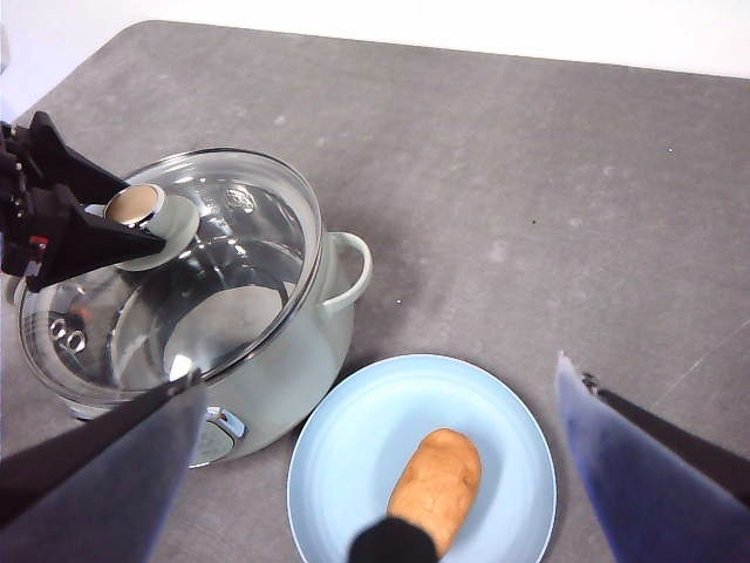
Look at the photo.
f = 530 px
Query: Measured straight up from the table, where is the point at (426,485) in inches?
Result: 2.1 inches.
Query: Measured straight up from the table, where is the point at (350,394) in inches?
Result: 0.6 inches.
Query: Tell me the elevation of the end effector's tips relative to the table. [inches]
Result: 12.0 inches.
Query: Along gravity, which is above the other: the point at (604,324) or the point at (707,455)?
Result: The point at (707,455).
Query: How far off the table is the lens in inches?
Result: 16.9 inches.
